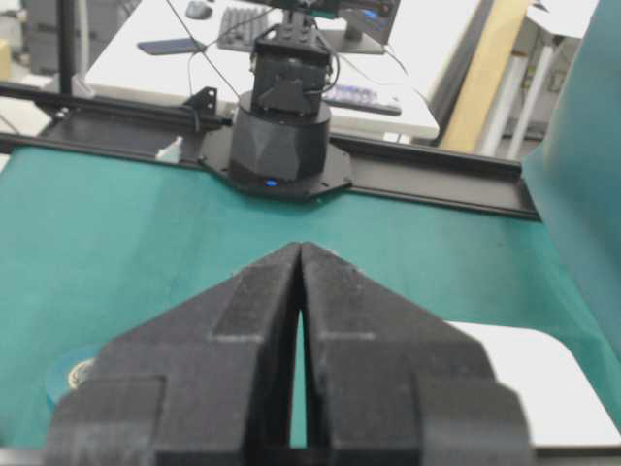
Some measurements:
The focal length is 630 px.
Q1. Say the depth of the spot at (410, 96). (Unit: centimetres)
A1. 126.5cm

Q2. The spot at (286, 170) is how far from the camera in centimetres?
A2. 79.2cm

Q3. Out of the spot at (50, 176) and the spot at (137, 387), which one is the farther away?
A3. The spot at (50, 176)

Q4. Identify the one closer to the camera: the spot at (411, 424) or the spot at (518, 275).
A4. The spot at (411, 424)

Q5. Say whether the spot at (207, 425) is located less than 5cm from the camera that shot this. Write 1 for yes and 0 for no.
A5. 0

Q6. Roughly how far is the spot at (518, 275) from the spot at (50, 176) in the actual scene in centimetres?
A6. 55.4cm

